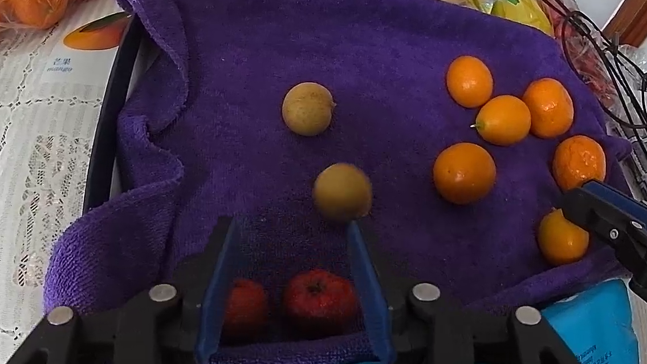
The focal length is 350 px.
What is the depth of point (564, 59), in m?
0.236
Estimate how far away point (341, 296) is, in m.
0.113
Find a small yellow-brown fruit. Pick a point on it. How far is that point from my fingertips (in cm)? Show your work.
Where the fingertips would meet: at (294, 229), depth: about 13.1 cm
Small yellow-brown fruit: at (306, 105), depth: about 16.4 cm
Ahead = object depth - fingertip depth = 16.4 - 13.1 = 3.3 cm
Right of the fingertips: about 0.6 cm
Down from the fingertips: about -5.0 cm
Total distance = sqrt(ahead^2 + right^2 + down^2) = sqrt(3.3^2 + 0.6^2 + (-5.0)^2) = 6.0 cm
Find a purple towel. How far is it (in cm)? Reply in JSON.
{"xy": [206, 144], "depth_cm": 16.2}
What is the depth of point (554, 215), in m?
0.155
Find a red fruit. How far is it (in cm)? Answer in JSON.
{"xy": [320, 300], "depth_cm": 11.0}
